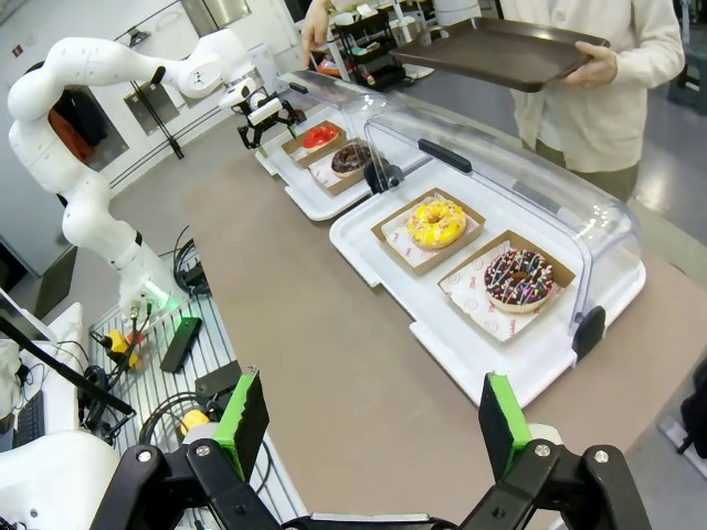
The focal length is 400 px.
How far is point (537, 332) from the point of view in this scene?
45.4 cm

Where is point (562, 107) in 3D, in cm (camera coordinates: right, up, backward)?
(39.0, 31.0, -63.6)

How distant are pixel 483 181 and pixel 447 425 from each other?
285 mm

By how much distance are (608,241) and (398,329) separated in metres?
0.311

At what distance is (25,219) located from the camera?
10.631 ft

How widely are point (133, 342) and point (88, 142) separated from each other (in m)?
3.637

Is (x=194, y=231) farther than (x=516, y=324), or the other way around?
(x=194, y=231)

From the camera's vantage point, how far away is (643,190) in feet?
5.279

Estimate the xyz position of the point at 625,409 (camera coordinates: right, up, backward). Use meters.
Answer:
(0.313, -0.156, -0.370)

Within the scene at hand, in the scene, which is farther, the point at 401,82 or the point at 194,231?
the point at 401,82

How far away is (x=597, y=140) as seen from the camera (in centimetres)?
63.9

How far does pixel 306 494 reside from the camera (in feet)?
1.451

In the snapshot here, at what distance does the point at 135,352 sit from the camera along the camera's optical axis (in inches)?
37.02

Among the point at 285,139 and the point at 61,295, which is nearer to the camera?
the point at 285,139

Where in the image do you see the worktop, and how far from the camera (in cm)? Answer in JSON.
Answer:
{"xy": [331, 363], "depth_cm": 55.9}

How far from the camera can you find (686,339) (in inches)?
15.02

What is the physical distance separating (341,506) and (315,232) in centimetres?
49.7

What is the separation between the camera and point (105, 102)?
10.620 feet
